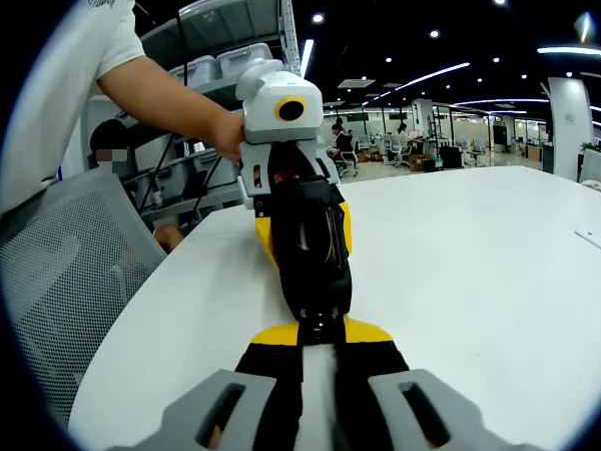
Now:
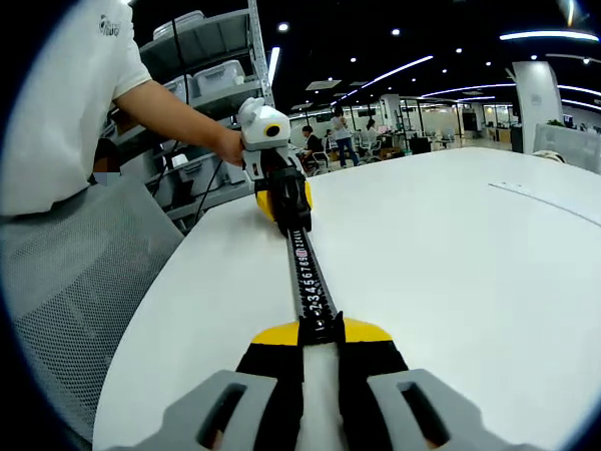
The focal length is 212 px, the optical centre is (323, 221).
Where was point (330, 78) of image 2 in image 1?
[363, 77]
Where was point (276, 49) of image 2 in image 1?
[310, 42]
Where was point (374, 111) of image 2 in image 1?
[405, 115]
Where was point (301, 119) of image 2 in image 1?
[331, 117]
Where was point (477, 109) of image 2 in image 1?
[508, 123]
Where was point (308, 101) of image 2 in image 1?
[339, 99]
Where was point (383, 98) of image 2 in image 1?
[415, 103]
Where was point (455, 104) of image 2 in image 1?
[486, 116]
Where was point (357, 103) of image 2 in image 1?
[389, 106]
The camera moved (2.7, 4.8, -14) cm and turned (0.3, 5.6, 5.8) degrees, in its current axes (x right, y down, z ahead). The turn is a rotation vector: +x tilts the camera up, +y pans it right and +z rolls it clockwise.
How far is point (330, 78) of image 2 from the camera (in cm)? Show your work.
In image 1: (363, 77)
Lens distortion: too large to triangulate
Depth ≈ 462.5 cm
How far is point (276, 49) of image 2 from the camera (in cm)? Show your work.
In image 1: (310, 42)
Lens distortion: too large to triangulate
Depth ≈ 247.3 cm
